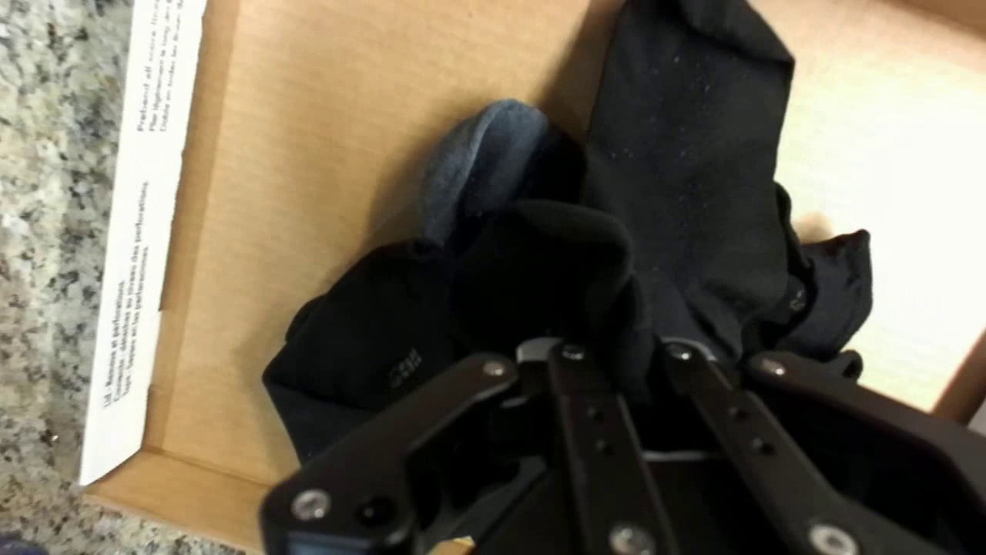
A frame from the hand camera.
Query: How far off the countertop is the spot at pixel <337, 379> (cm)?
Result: About 1.8 centimeters
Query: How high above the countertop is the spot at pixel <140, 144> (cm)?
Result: About 2.8 centimeters
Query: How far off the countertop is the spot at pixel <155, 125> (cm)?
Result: About 2.3 centimeters
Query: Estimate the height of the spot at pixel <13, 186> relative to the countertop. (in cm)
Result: About 0.0 centimeters
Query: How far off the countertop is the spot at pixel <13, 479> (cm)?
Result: About 0.0 centimeters
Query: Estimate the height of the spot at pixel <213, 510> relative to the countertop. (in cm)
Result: About 1.9 centimeters
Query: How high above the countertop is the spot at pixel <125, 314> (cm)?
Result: About 2.5 centimeters
